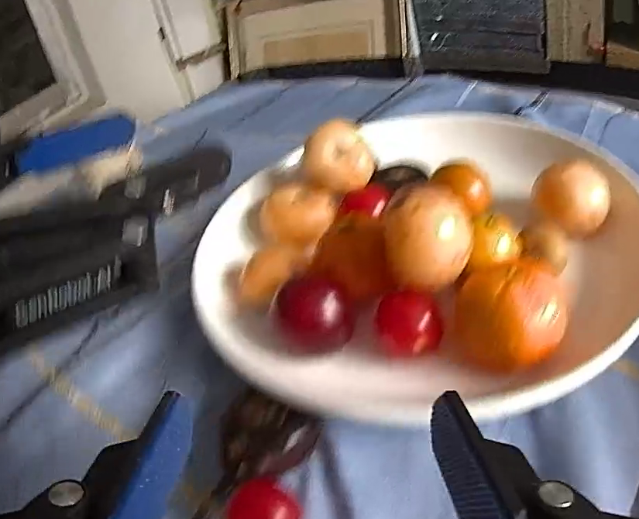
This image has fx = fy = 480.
3D dist the spot at (503, 314) to the spot at (374, 173) ... 6.1 inches.
dist the spot at (565, 387) to the spot at (565, 282) ... 3.7 inches.
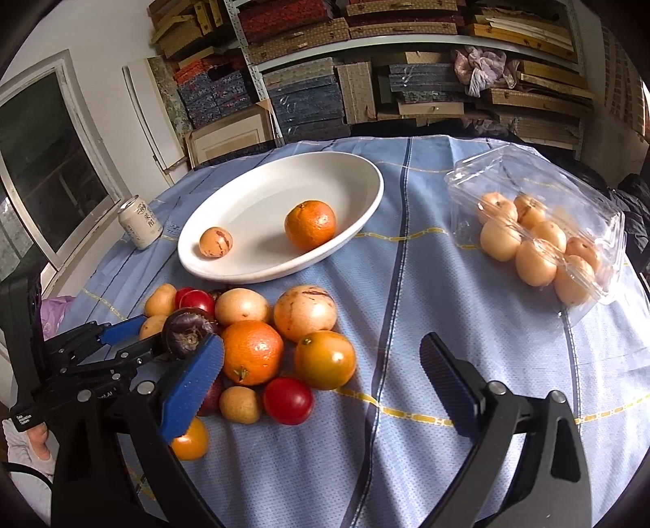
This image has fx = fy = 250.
3D dist the spot at (300, 411) to the spot at (226, 94) ... 66.7 inches.
dist the spot at (161, 397) to the spot at (202, 298) ... 5.0 inches.
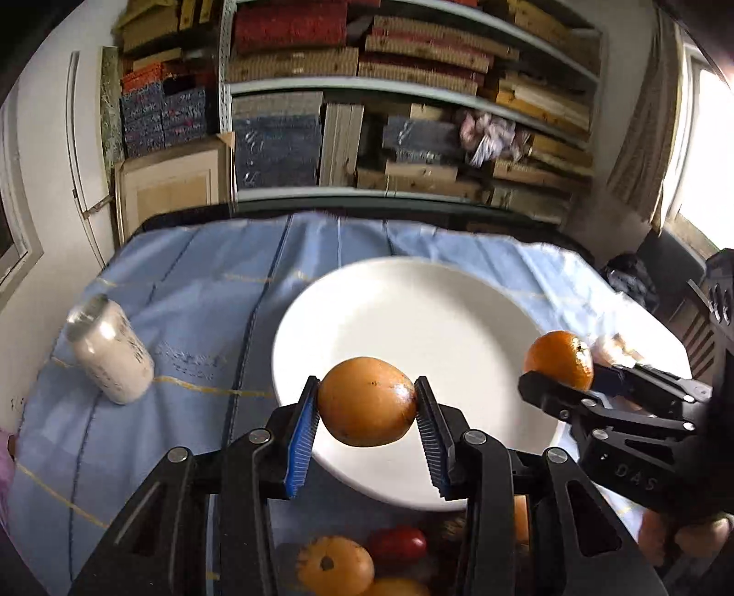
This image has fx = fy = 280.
3D dist the spot at (558, 173) to the spot at (421, 394) ... 62.4 inches.
dist the spot at (190, 120) to the spot at (399, 367) ... 55.3 inches.
